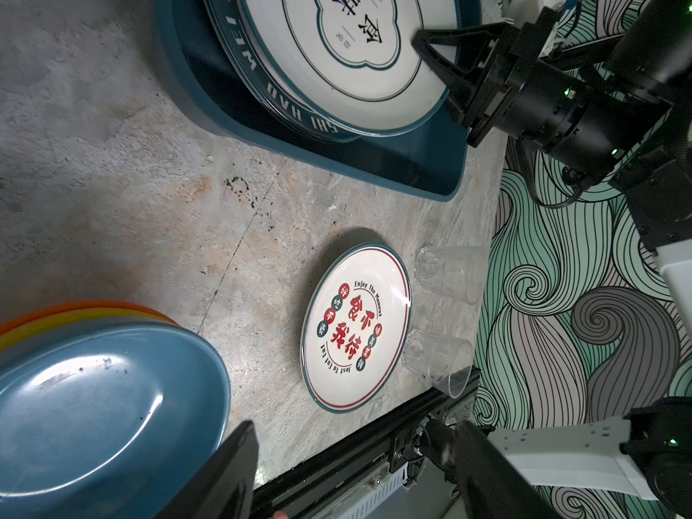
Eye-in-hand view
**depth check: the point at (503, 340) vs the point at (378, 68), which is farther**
the point at (503, 340)

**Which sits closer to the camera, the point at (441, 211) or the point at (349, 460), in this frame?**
the point at (349, 460)

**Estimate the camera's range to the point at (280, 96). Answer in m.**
0.223 m

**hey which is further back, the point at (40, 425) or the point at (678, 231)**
the point at (678, 231)

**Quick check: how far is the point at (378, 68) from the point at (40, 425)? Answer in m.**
0.306 m

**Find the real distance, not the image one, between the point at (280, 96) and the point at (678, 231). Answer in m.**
0.312 m

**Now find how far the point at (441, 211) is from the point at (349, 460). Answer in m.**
0.394 m

